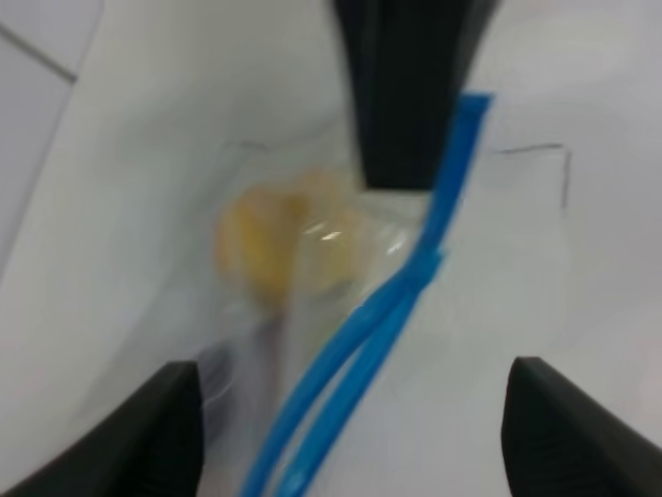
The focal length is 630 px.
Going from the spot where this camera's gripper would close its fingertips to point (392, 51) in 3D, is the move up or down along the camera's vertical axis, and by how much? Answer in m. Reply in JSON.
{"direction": "up", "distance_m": 0.085}

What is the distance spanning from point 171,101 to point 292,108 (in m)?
0.123

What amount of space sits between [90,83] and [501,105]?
1.313ft

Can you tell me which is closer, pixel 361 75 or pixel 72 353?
pixel 361 75

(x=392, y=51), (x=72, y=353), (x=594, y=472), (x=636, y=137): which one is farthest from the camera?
(x=72, y=353)

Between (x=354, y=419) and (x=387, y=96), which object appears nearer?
(x=387, y=96)

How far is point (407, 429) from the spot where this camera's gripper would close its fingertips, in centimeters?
23.7

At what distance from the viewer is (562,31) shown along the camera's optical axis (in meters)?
0.389

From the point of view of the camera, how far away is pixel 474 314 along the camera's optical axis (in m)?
0.352

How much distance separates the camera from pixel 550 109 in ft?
1.226

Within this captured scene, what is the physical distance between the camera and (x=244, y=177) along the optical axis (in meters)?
0.470

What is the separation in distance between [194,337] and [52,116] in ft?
0.930

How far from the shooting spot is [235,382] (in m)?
0.411

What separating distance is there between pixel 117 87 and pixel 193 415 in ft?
1.707

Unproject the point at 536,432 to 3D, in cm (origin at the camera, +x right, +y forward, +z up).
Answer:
(3.4, 10.7, -3.0)

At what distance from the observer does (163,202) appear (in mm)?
496

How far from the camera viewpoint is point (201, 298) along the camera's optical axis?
0.448 metres

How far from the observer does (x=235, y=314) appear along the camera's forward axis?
16.89 inches

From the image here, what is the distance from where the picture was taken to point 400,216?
392 mm

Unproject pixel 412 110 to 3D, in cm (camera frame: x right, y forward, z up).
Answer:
(2.1, 17.4, 3.9)

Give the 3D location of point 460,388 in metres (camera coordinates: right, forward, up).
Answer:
(0.067, 0.340, -0.074)

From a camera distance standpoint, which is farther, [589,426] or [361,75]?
[361,75]

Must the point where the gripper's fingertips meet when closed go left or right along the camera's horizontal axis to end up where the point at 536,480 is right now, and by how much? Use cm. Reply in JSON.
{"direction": "right", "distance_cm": 3.1}

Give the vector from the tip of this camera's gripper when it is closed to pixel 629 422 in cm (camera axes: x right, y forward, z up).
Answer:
(13.3, 17.0, -4.9)

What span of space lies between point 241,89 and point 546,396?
0.447 m

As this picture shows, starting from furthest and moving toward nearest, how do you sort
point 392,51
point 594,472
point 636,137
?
point 636,137 > point 392,51 > point 594,472

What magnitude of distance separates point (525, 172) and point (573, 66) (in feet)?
0.233
